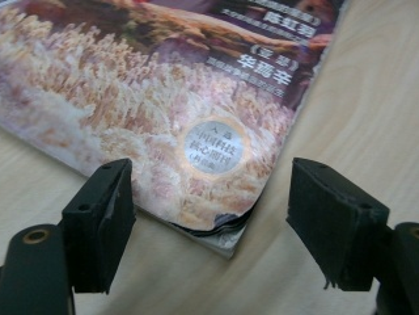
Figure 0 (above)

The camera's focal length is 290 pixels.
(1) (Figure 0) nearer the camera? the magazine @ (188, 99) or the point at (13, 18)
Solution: It looks like the magazine @ (188, 99) is nearer.
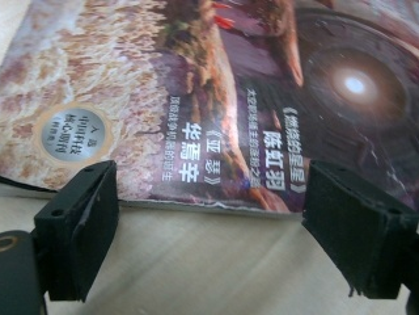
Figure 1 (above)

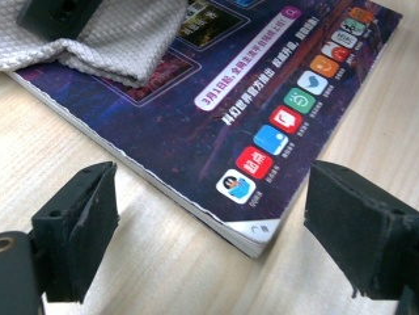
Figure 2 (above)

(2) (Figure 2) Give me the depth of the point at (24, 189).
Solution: It's roughly 11.2 centimetres from the lens.
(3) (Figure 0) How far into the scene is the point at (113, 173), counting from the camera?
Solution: It's roughly 8.2 centimetres from the lens.
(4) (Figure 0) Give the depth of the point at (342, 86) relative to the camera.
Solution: Estimated at 16.5 centimetres.
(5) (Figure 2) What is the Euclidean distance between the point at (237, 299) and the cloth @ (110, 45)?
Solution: 12.8 centimetres or so.
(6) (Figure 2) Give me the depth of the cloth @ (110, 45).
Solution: The camera is 13.9 centimetres from the cloth @ (110, 45).
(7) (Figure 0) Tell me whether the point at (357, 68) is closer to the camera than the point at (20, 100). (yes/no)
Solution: No
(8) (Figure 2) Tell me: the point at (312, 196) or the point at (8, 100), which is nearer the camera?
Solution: I'd say the point at (312, 196).
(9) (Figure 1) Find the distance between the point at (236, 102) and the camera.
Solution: It's roughly 13.0 centimetres from the lens.
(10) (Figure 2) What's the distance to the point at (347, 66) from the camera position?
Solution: The camera is 15.9 centimetres from the point at (347, 66).
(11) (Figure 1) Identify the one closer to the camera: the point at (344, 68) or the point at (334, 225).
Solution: Looks like the point at (334, 225).
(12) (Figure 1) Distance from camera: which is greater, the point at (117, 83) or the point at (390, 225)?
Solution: I think the point at (117, 83).
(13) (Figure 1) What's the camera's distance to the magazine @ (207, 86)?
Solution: It's roughly 13.3 centimetres from the lens.
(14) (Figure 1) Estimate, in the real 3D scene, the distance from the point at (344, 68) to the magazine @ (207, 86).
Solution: I'd say 7.1 centimetres.
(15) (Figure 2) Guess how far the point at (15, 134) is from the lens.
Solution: Its depth is about 12.3 centimetres.
